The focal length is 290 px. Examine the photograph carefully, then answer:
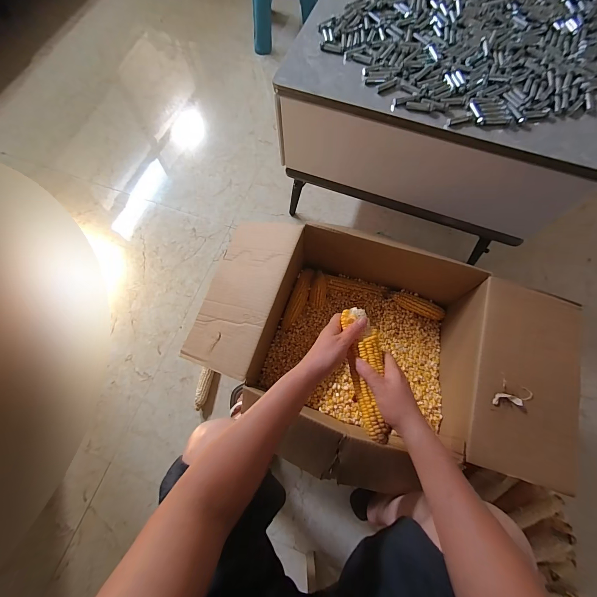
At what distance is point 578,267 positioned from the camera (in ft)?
3.288

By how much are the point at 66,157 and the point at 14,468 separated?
4.313ft

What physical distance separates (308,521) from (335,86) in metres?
1.036

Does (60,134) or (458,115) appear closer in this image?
(458,115)

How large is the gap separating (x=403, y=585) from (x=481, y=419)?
323 millimetres

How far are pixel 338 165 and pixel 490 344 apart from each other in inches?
22.46

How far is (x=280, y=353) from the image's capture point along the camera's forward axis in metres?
0.800

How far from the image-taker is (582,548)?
0.799 m

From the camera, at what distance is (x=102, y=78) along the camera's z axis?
4.423ft

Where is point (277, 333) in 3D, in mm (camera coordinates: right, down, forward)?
(-58, 98, 831)

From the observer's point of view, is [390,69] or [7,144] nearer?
[390,69]

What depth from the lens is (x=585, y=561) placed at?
30.91 inches

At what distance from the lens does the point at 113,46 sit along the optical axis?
1370 mm

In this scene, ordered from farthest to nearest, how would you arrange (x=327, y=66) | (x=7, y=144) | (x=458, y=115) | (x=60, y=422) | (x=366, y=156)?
(x=60, y=422), (x=7, y=144), (x=366, y=156), (x=327, y=66), (x=458, y=115)

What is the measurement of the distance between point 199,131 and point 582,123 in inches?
47.31

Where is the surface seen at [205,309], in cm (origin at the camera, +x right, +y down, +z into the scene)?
(-23.0, 2.8, 72.6)

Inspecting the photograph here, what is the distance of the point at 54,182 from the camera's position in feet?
4.200

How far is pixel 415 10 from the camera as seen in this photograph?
67.6 cm

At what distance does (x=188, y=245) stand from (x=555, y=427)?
109.3 centimetres

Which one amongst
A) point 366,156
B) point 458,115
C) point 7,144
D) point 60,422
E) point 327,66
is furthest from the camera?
point 60,422

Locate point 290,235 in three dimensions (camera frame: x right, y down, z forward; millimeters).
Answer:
(-19, -154, 718)

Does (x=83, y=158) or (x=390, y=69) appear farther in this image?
(x=83, y=158)

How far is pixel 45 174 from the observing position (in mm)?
1258
